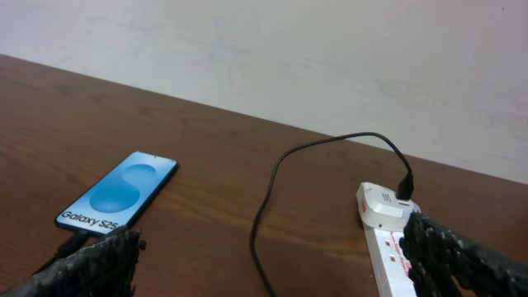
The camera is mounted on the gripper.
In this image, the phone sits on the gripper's left.
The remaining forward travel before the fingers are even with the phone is 7.1 inches.
